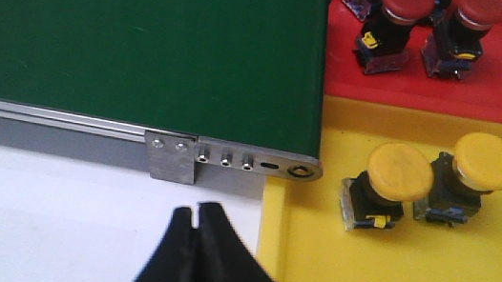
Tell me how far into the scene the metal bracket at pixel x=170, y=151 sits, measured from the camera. That's 31.1 centimetres.
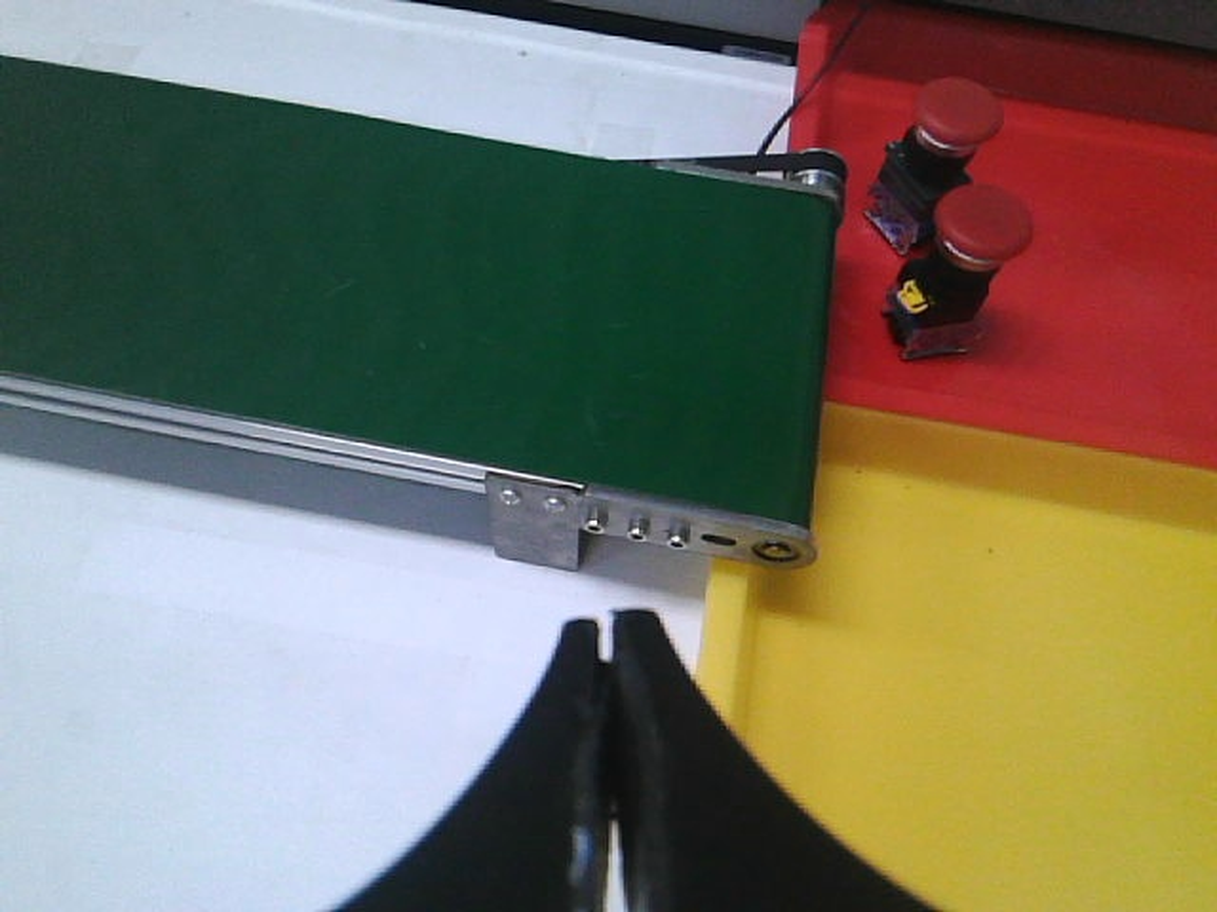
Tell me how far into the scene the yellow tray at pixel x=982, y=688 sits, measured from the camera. That's 35.5 centimetres.
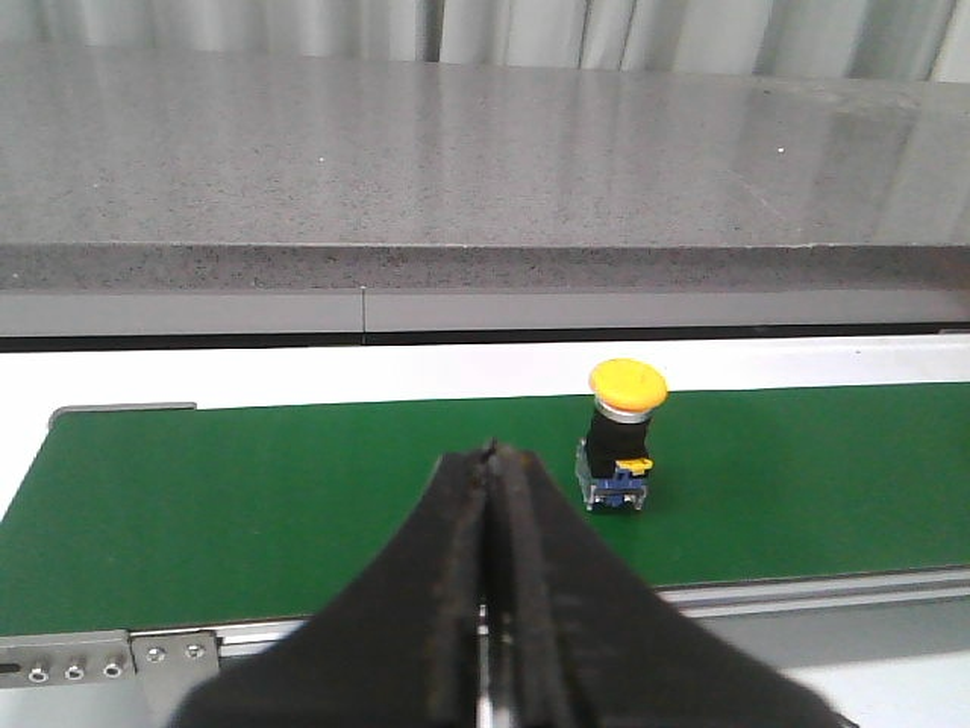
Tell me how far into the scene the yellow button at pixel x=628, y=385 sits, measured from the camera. That's 35.4 centimetres.
